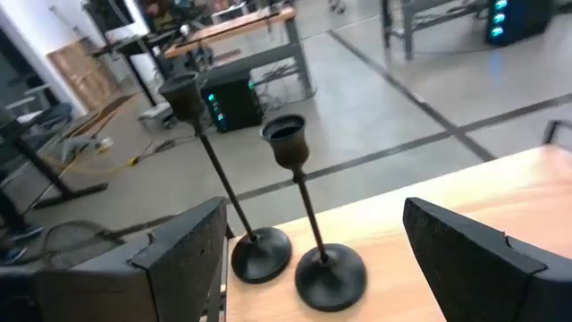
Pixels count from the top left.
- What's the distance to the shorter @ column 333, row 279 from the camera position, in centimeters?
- 25.9 cm
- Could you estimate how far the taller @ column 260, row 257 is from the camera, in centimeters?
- 30.0 cm
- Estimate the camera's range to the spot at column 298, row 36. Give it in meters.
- 2.695 m
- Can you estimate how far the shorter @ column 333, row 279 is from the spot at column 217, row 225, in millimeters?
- 193 mm
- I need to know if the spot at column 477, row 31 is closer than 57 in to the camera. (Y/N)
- N
